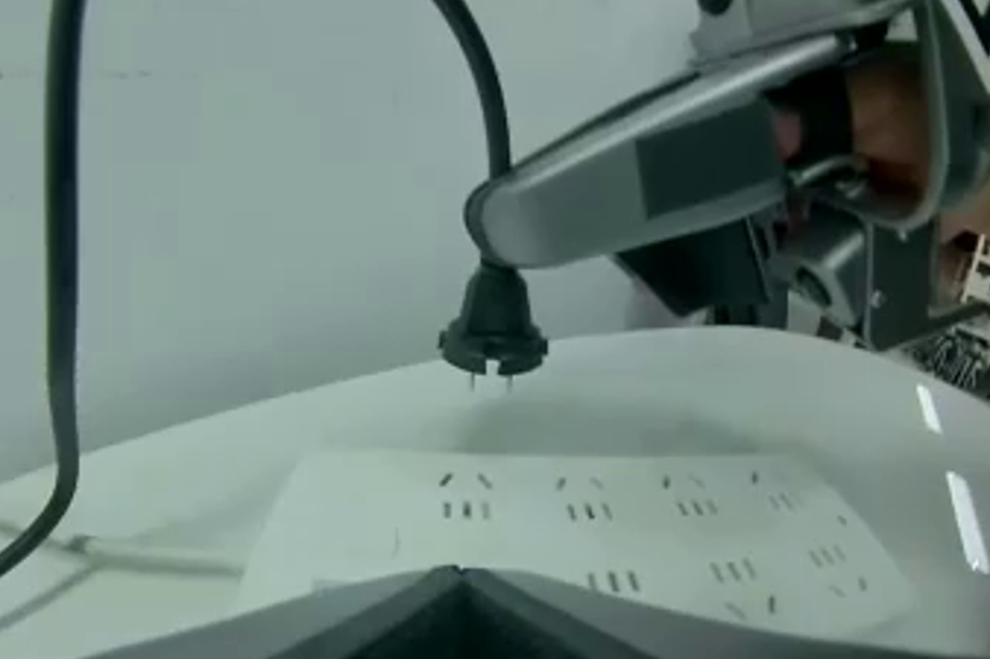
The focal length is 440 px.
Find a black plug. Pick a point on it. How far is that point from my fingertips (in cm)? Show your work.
Where the fingertips would meet: pixel (493, 554), depth ~ 11.0 cm
Black plug: pixel (493, 329), depth ~ 13.7 cm
Forward = object depth - fingertip depth = 13.7 - 11.0 = 2.7 cm
Right of the fingertips ~ 0.2 cm
Down from the fingertips ~ -6.0 cm
Straight-line distance = sqrt(forward**2 + right**2 + down**2) = sqrt(2.7**2 + 0.2**2 + (-6.0)**2) = 6.6 cm
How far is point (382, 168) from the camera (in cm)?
29.2
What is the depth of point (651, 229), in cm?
10.5
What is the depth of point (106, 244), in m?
0.183
